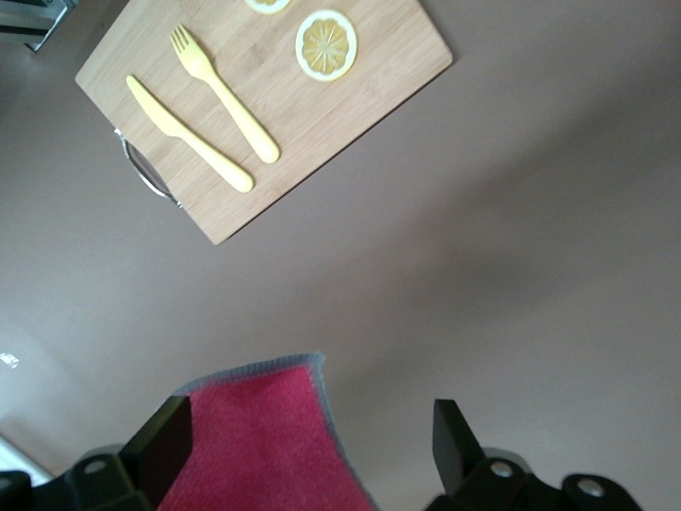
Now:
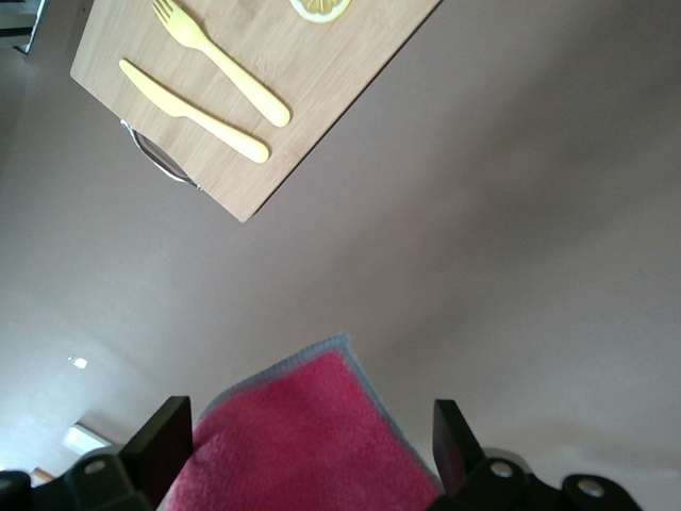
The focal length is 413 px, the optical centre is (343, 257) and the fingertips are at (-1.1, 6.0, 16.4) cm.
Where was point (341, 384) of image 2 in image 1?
[303, 397]
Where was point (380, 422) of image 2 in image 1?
[328, 438]
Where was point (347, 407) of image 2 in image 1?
[303, 419]
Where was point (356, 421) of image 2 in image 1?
[309, 433]
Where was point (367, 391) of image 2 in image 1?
[324, 409]
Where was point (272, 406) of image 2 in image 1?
[239, 404]
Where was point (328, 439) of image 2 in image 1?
[281, 445]
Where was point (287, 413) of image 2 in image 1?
[250, 414]
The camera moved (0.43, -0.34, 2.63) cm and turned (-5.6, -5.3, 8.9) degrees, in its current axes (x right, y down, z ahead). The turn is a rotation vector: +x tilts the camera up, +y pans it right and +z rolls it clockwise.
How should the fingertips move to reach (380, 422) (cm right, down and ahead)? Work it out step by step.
Same point in image 1: (328, 438)
Lens distortion: small
Corrected for the turn = (328, 438) rotated by (5.6, 5.3, -8.9) degrees = (390, 390)
Shift in y = 390 - 422 = -32 px
Pixels from centre = 390 - 257 = 133 px
Depth = (focal length * move down - pixels from centre * move ahead) / shift = (413 * (-0.34) - 133 * 2.63) / (-32) = (-140.42 - 349.79) / (-32) = -490.21 / (-32) = 15.3 cm
Right of the camera = (x - centre x) * depth / focal length = (380 - 343) * 15.3 / 413 = 1.4 cm
Down from the camera = (y - centre y) * depth / focal length = (422 - 257) * 15.3 / 413 = 6.1 cm
From the fingertips = (right, down, depth) - fingertips = (1.4, 6.1, 15.3) - (-1.1, 6.0, 16.4) = (2.5, 0.1, -1.1) cm
Would the fingertips close on that exact spot? maybe
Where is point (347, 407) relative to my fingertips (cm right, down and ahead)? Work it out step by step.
Same point in image 1: (303, 419)
Lens distortion: small
Corrected for the turn = (303, 419) rotated by (5.6, 5.3, -8.9) degrees = (363, 375)
Shift in y = 375 - 407 = -32 px
Pixels from centre = 375 - 257 = 118 px
Depth = (focal length * move down - pixels from centre * move ahead) / shift = (413 * (-0.34) - 118 * 2.63) / (-32) = (-140.42 - 310.34) / (-32) = -450.76 / (-32) = 14.1 cm
Right of the camera = (x - centre x) * depth / focal length = (347 - 343) * 14.1 / 413 = 0.1 cm
Down from the camera = (y - centre y) * depth / focal length = (407 - 257) * 14.1 / 413 = 5.1 cm
From the fingertips = (right, down, depth) - fingertips = (0.1, 5.1, 14.1) - (-1.1, 6.0, 16.4) = (1.2, -0.9, -2.3) cm
Would the fingertips close on that exact spot? maybe
